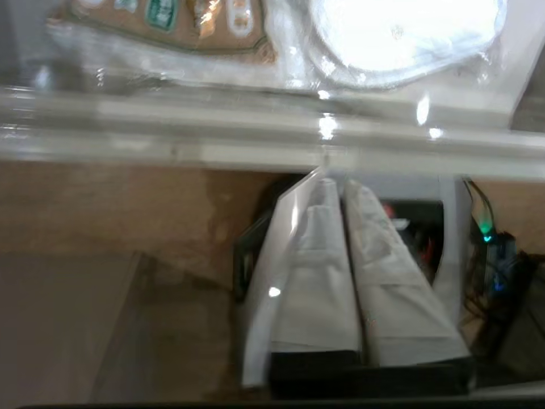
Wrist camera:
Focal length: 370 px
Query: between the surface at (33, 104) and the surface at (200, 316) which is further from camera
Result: Looks like the surface at (200, 316).
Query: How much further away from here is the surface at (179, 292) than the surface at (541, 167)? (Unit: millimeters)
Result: Something like 693 mm.
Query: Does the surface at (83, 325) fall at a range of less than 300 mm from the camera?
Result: No
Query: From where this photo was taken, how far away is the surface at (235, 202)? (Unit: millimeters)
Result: The depth is 963 mm.
